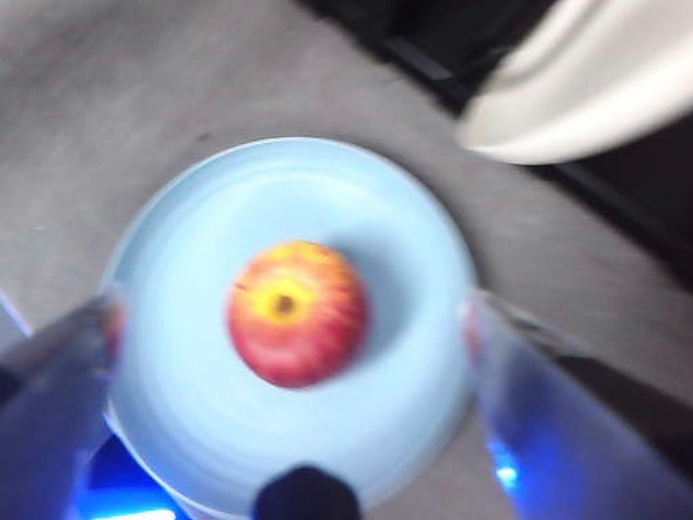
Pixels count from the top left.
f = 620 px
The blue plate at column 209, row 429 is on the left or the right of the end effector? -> left
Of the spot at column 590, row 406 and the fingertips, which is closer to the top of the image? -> the fingertips
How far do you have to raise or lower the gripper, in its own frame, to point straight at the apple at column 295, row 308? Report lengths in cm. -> 8.2 down
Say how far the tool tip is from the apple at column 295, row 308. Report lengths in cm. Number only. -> 15.1
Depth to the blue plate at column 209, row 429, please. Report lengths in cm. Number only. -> 33.1
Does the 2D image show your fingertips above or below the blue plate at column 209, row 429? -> above
